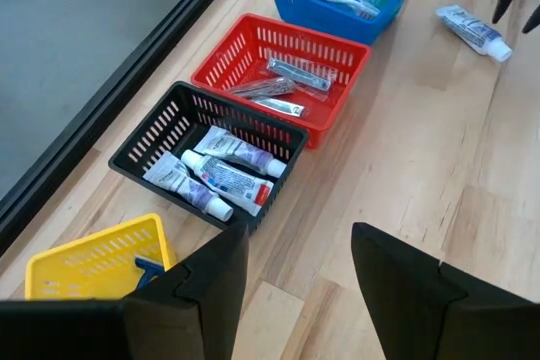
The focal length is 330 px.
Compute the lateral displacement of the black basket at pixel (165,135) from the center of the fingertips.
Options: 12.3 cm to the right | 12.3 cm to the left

12.3 cm to the left

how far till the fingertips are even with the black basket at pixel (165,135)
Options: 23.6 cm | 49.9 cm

23.6 cm

